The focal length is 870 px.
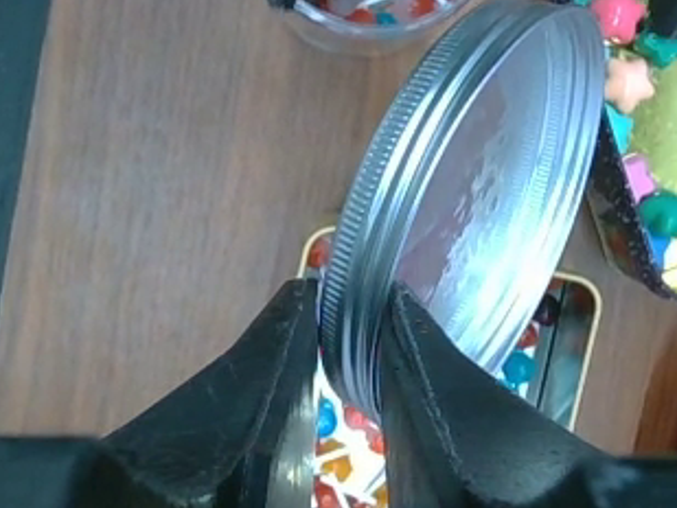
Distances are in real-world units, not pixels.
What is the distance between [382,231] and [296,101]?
0.763 feet

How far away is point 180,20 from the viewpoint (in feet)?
1.164

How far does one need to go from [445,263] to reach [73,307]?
243 mm

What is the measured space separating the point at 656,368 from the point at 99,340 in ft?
0.797

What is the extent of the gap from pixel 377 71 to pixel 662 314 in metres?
0.163

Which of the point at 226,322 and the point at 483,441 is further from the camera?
the point at 226,322

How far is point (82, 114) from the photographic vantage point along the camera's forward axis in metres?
0.360

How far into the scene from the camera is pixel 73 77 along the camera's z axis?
358 mm

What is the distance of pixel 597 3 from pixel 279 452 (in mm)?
306

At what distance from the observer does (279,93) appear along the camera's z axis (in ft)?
1.180

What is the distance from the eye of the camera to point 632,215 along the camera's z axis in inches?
12.52

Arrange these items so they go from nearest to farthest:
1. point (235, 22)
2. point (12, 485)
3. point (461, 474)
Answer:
point (12, 485), point (461, 474), point (235, 22)

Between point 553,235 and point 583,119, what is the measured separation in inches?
1.05

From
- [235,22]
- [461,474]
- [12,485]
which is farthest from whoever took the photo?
[235,22]

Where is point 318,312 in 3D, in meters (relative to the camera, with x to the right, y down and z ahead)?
(-0.003, 0.009, 0.141)

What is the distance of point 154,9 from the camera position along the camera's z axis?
0.354 m

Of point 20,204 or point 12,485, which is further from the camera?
point 20,204

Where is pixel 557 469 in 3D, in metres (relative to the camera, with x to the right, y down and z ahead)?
(0.019, 0.019, 0.076)

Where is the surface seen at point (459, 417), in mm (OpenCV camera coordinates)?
(12, 17, 90)

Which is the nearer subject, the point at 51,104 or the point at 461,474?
the point at 461,474

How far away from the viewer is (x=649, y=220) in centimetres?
35.0

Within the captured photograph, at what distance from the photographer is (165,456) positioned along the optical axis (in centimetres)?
7.8

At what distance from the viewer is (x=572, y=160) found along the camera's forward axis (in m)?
0.183
